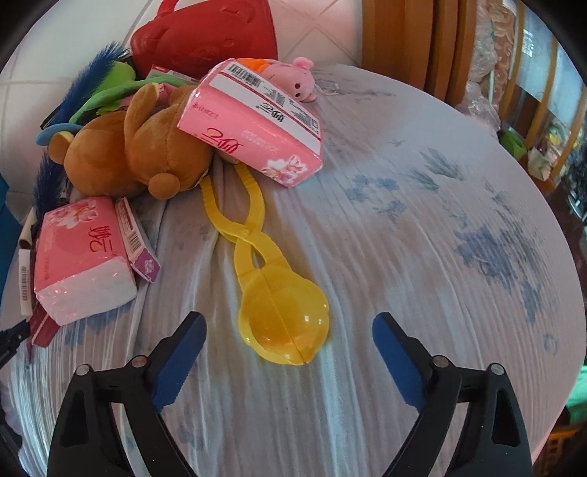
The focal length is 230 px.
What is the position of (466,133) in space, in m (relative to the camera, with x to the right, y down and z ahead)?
(0.298, -0.197, 0.253)

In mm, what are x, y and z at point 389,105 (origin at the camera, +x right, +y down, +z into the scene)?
(170, -246, 297)

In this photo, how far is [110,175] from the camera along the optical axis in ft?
0.528

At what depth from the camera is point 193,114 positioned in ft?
0.433

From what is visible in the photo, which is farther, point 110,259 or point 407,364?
point 110,259

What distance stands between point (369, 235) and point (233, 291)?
0.112 metres

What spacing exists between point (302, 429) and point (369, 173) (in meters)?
0.225

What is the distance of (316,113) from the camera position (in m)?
0.285

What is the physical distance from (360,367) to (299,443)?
63 mm

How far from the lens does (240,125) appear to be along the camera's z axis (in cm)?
14.3

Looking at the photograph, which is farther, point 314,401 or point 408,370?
point 314,401

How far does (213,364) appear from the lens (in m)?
0.133

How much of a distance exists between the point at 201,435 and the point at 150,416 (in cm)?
9.9

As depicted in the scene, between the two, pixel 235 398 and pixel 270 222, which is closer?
pixel 235 398

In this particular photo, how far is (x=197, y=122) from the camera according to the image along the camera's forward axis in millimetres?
139

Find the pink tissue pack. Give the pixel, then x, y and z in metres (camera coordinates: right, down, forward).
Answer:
[253,121], at (-0.025, -0.092, 0.141)

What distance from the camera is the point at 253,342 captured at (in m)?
0.120

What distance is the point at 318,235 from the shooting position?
176mm
